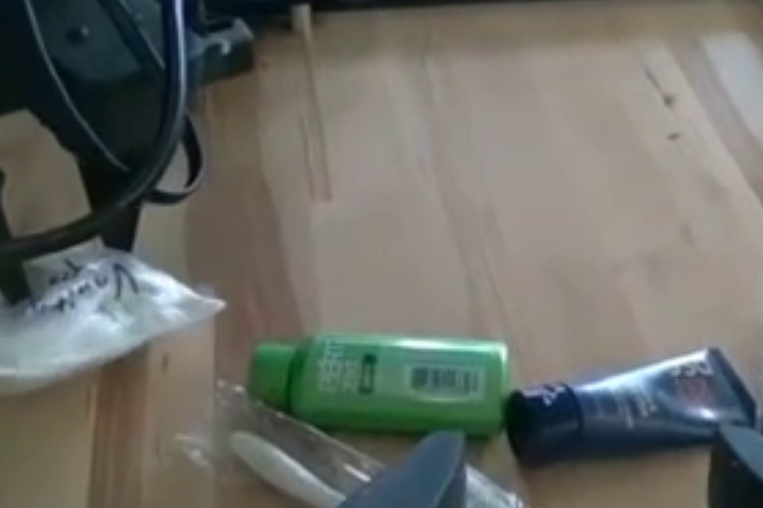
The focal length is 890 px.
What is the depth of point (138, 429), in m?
0.33
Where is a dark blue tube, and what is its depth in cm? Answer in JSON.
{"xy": [640, 407], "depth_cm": 33.5}
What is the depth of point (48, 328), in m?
0.33
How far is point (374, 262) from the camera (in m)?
0.40
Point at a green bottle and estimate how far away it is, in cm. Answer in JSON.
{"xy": [374, 385], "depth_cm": 32.7}
